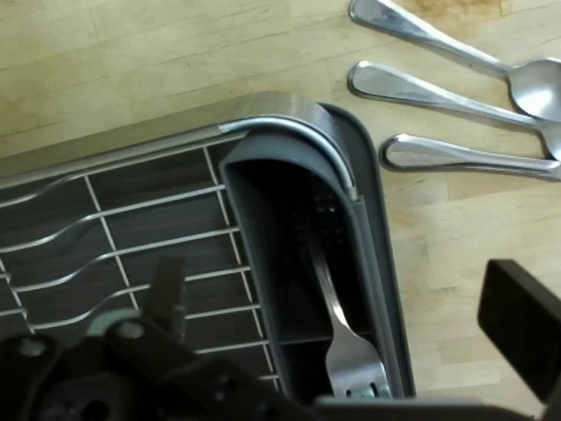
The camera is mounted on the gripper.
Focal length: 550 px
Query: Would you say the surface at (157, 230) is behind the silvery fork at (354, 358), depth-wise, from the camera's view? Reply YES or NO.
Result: YES.
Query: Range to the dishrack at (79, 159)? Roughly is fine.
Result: The depth is 28 centimeters.
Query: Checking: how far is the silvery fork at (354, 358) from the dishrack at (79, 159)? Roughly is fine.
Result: About 17 centimeters, straight-line.
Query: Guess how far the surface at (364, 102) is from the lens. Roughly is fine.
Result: That's 39 centimeters.
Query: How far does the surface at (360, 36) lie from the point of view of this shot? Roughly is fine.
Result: That's 37 centimeters.
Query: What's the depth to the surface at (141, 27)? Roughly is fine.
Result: Close to 37 centimeters.
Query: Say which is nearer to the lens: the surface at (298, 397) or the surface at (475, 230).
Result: Should be the surface at (298, 397).
